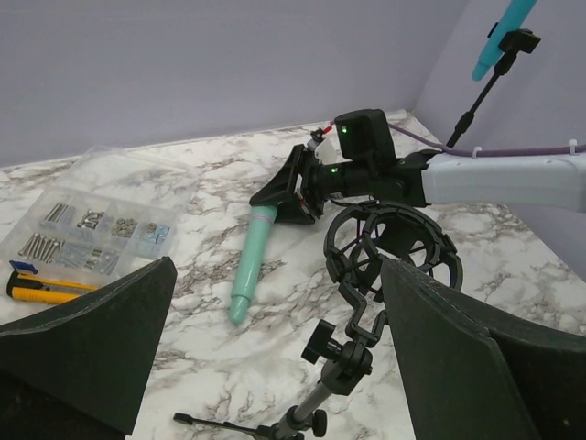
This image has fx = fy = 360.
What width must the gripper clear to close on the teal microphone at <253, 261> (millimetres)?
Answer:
~33 millimetres
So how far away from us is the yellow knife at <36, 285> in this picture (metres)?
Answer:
~0.462 metres
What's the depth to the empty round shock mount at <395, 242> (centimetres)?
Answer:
~25.9 centimetres
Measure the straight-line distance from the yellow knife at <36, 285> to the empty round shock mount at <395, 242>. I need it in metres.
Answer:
~0.462 metres
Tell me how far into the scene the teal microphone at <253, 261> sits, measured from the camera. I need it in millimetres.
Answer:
~541 millimetres
